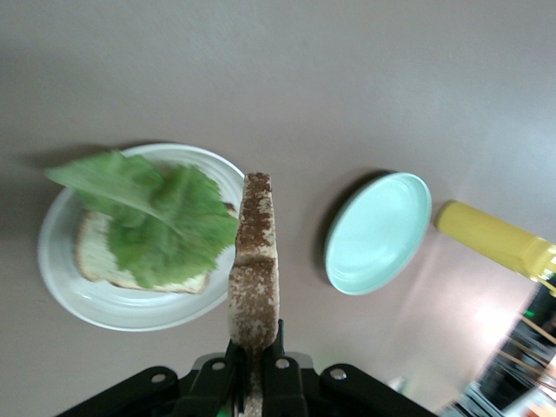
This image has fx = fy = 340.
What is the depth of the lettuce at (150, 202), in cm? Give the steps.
True size ≈ 10.0 cm
Opposite edges: (107, 237), (196, 167)
Size in pixels = √((196 - 107)² + (237 - 167)²) = 113 px
Depth = focal length × true size / size in pixels = 340 × 10.0 / 113 = 30.1 cm
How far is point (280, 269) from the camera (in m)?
0.448
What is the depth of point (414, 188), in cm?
49.4
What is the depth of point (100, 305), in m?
0.318
